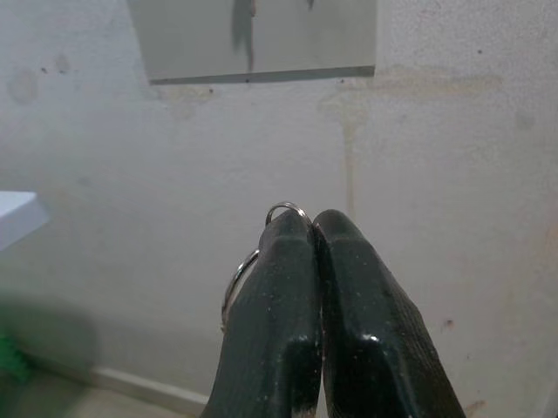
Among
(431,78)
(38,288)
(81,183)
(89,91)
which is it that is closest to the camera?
(431,78)

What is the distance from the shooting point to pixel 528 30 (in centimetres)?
31.9

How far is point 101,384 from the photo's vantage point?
93.5cm

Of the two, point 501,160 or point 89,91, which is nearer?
point 501,160

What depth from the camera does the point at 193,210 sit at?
0.55 m

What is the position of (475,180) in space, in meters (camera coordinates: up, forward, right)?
(0.025, 0.396, 0.221)

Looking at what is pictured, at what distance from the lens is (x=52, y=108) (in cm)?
55.3

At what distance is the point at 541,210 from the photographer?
1.275ft

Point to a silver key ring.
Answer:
(246, 266)

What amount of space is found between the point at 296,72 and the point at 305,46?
3.0 centimetres

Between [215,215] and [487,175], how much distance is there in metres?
0.37

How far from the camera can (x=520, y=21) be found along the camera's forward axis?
0.32m

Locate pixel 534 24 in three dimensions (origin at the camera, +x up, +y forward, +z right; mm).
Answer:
(159, 316, 227)

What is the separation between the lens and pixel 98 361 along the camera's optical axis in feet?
2.98

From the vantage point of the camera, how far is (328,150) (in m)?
0.43

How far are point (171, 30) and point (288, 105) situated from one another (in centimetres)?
16.8

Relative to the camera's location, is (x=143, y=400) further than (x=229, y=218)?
Yes

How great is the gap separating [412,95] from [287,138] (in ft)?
0.50
